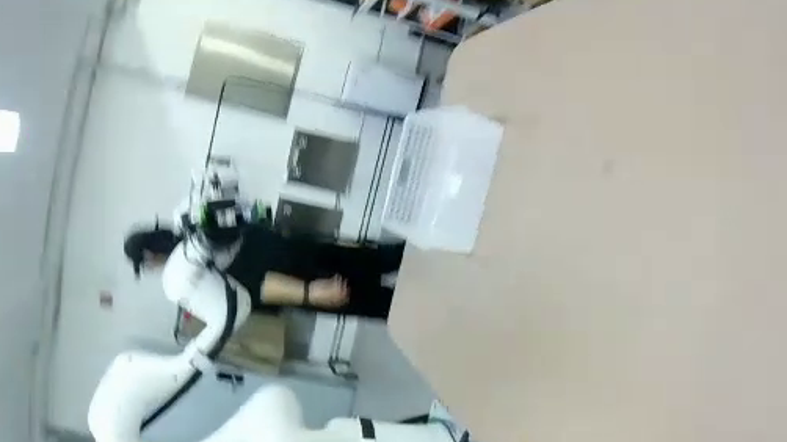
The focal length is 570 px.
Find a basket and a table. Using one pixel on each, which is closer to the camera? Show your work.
Basket: pixel (442, 181), depth ~ 75.8 cm
Table: pixel (629, 220), depth ~ 47.7 cm
Comparison: 47.7 < 75.8
Answer: table
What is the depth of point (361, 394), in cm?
407.7
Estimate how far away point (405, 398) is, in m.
3.248
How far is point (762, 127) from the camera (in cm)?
31.9
